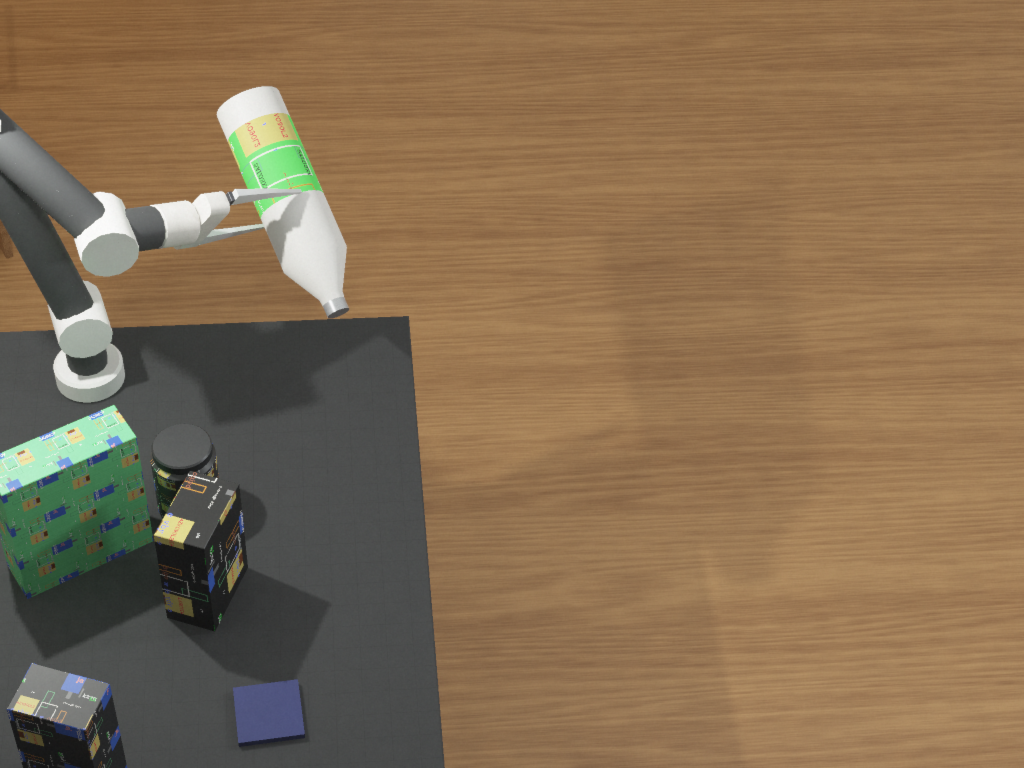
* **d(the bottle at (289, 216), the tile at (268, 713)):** 2.1 feet
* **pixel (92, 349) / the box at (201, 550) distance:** 1.4 feet
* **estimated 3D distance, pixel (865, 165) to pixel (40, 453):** 7.1 feet
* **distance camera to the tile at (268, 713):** 7.2 feet
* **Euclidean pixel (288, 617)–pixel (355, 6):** 7.2 feet
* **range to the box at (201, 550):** 7.1 feet
